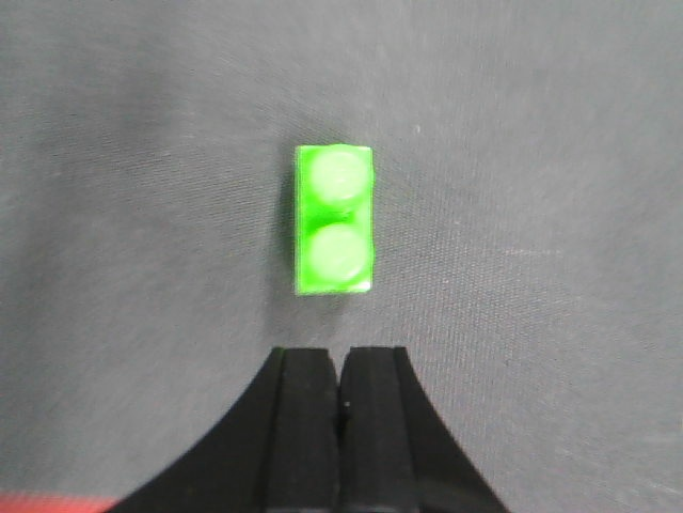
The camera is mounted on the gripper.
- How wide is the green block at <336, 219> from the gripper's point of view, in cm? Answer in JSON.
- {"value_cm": 3.4}
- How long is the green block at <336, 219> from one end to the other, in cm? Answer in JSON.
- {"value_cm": 6.1}
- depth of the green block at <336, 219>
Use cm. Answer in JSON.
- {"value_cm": 22.3}
